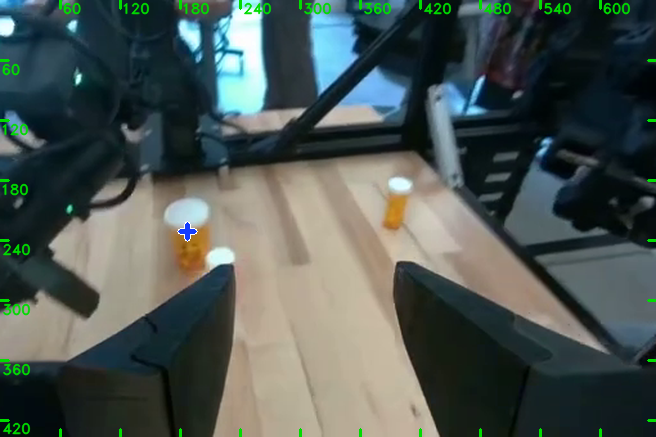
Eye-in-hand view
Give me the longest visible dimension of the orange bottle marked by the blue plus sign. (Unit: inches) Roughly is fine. It measures roughly 3 inches.
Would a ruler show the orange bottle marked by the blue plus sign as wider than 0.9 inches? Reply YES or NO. YES
